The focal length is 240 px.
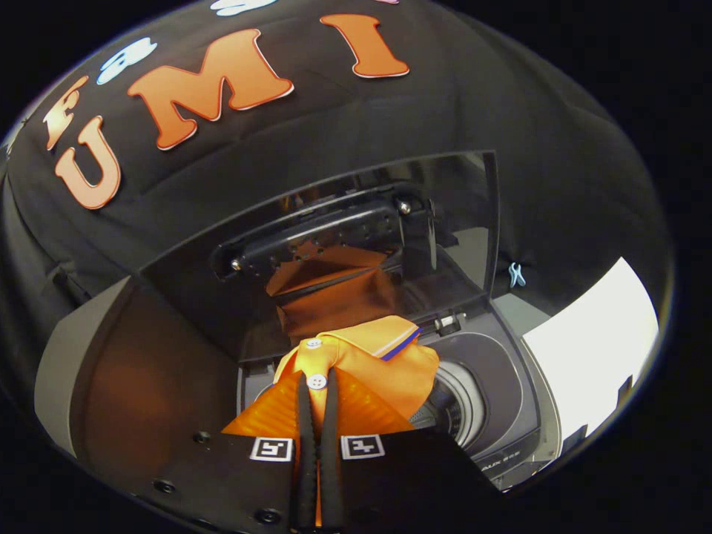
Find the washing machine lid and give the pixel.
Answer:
[356,222]

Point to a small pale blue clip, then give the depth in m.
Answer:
(516, 274), 1.042 m

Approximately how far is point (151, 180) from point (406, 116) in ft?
2.436

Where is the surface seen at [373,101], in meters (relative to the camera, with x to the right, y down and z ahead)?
(0.070, -0.496, 0.475)

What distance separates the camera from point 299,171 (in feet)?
1.863

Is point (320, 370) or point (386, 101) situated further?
point (386, 101)

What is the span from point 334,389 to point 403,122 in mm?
695

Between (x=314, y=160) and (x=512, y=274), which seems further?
(x=512, y=274)

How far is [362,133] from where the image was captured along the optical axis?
0.537 meters

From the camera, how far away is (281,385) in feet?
0.372

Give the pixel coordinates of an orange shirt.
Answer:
(367, 360)

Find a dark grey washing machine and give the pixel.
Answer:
(504, 385)

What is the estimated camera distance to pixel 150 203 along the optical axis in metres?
0.476

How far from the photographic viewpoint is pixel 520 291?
3.511 ft

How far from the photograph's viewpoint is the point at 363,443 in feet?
0.205

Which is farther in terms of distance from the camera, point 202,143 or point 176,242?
point 176,242

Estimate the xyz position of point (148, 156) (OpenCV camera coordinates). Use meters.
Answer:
(-0.537, -0.359, 0.383)

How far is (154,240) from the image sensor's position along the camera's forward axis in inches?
21.87

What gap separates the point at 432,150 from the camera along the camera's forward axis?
1.992 feet

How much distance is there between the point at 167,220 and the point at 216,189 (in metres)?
0.200

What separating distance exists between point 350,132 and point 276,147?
0.197m
